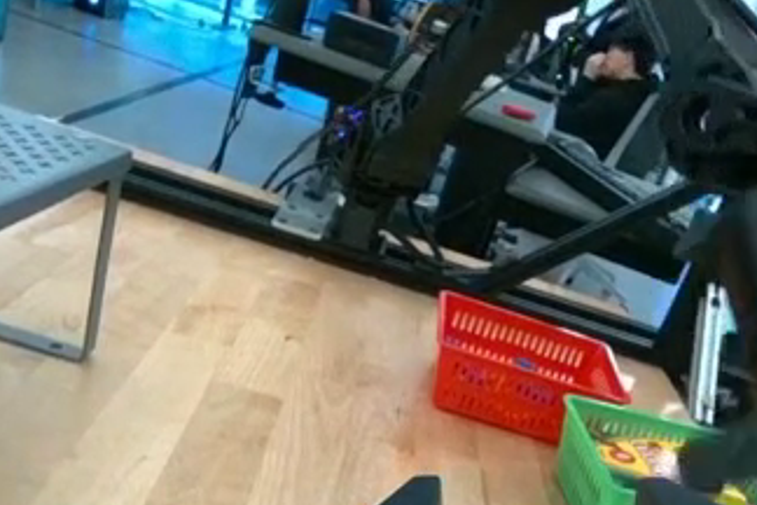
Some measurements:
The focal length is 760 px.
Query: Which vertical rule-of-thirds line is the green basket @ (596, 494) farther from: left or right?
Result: left
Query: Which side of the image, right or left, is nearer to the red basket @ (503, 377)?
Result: right
